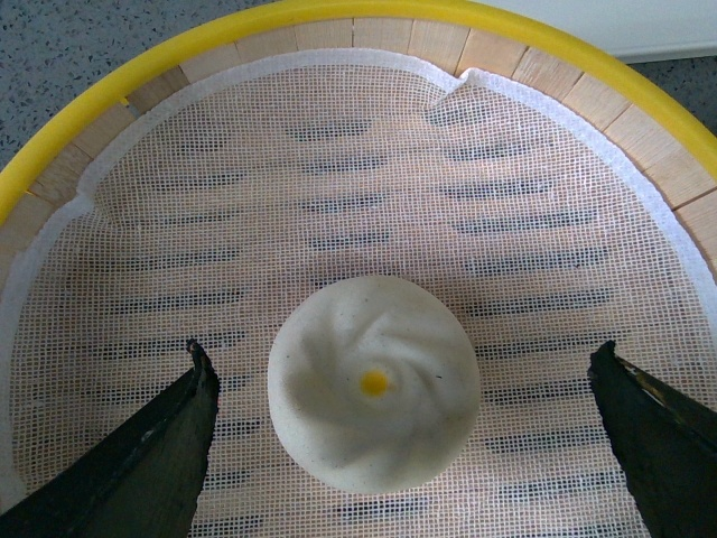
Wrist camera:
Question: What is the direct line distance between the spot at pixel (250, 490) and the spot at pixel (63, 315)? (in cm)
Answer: 7.4 cm or so.

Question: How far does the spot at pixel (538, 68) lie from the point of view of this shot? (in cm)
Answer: Around 13.2 cm.

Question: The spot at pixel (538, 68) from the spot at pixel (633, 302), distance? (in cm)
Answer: About 7.8 cm.

